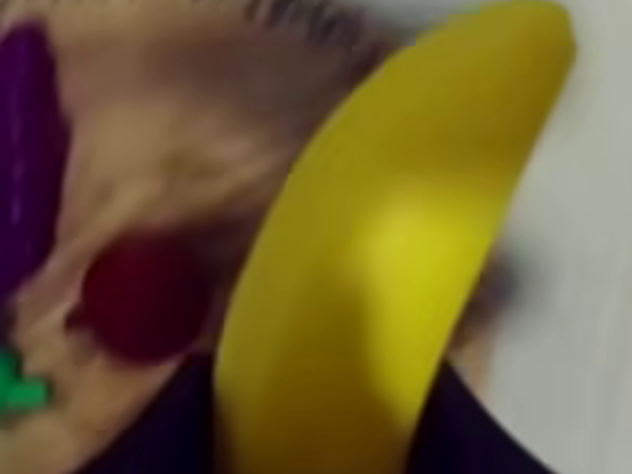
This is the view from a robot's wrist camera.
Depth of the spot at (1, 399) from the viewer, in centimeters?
Around 29.9 centimeters.
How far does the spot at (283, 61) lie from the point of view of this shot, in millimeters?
I'd say 291 millimeters.
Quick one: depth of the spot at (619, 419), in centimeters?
About 29.7 centimeters from the camera.
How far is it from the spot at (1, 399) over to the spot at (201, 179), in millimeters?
My estimate is 124 millimeters.
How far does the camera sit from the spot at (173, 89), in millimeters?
299 millimeters from the camera.
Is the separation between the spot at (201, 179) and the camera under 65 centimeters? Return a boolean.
true
